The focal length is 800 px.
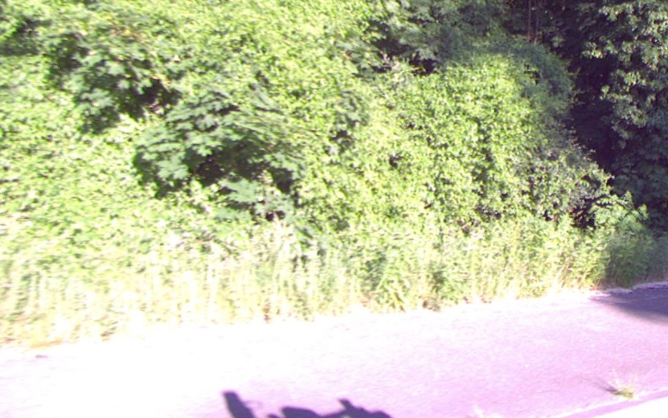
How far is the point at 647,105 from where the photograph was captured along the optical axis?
556 inches

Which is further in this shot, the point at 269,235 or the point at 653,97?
the point at 653,97

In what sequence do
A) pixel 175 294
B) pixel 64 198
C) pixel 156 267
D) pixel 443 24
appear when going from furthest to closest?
pixel 443 24 > pixel 64 198 > pixel 156 267 > pixel 175 294

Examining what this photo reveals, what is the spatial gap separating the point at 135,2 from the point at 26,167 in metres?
2.32

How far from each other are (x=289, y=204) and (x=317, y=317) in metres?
1.92

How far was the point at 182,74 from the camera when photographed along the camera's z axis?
9.92m

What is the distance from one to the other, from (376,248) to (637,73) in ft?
23.9

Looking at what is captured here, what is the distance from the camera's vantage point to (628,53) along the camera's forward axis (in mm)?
14159

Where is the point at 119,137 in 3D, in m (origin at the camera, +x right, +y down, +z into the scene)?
(-2.61, -0.85, 10.12)

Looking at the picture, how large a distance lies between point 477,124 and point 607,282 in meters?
2.90

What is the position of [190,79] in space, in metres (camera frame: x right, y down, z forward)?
(-1.68, -1.48, 9.61)

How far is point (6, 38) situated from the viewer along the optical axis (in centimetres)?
1227

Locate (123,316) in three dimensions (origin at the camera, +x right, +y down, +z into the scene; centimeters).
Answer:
(-172, 85, 685)

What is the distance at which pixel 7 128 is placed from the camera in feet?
33.1

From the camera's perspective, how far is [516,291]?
9.60 meters

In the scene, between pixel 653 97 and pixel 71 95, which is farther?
pixel 653 97

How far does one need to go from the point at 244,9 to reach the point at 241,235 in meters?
2.70

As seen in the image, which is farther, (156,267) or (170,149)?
(170,149)

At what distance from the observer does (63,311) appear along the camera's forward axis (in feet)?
22.9

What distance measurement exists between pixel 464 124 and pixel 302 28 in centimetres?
313

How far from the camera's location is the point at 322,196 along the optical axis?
10.0 m

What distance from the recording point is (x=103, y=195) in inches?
397

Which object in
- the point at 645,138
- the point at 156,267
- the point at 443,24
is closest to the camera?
the point at 156,267
